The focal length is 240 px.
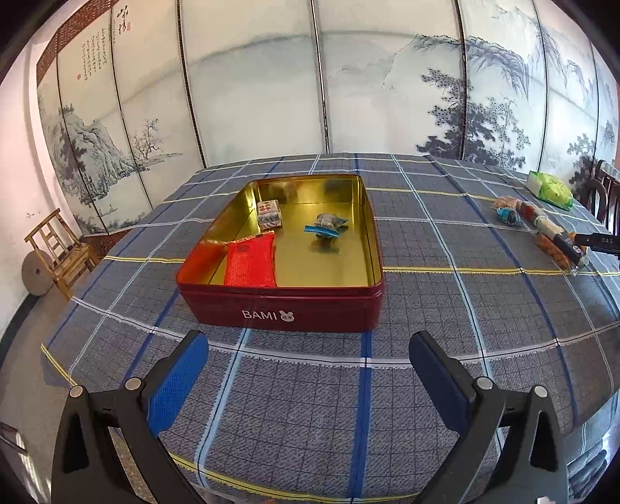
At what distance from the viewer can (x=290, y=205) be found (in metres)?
0.379

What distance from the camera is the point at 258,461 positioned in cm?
11.2

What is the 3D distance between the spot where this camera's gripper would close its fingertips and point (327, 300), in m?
0.040

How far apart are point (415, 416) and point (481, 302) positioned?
0.138 metres

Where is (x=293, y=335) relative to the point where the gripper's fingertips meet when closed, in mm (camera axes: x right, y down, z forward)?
(-13, 26, 64)

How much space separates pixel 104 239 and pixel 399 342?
1907 mm

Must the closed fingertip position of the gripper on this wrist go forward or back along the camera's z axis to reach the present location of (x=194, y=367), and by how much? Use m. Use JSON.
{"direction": "back", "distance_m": 0.045}

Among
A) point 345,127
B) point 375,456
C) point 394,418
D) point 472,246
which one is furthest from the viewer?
point 345,127

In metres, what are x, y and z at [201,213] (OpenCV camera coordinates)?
(-0.200, -0.094, 0.407)

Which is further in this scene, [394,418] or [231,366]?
[231,366]

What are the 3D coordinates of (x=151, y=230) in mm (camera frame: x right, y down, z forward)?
(-305, -63, 387)

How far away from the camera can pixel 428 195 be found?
0.384 m

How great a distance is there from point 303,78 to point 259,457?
88.6 centimetres

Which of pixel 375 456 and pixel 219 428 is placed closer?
pixel 375 456

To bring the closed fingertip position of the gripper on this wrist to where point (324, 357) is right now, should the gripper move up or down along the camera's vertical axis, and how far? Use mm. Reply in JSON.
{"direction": "down", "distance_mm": 38}

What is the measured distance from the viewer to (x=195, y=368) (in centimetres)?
8.6

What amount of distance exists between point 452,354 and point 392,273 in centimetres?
10.7

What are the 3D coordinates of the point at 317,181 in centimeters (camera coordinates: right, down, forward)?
(1.4, -12.5, 35.0)

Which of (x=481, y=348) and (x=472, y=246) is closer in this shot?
(x=481, y=348)

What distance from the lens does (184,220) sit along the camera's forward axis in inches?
15.58

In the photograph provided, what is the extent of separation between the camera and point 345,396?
5.85 inches

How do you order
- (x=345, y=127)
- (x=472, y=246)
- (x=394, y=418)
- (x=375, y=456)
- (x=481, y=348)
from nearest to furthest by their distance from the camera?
(x=375, y=456), (x=394, y=418), (x=481, y=348), (x=472, y=246), (x=345, y=127)

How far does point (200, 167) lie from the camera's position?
869mm

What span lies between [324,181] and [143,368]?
338 mm

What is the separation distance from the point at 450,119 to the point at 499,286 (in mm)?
716

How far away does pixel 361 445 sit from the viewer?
11.8cm

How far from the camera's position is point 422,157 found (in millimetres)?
589
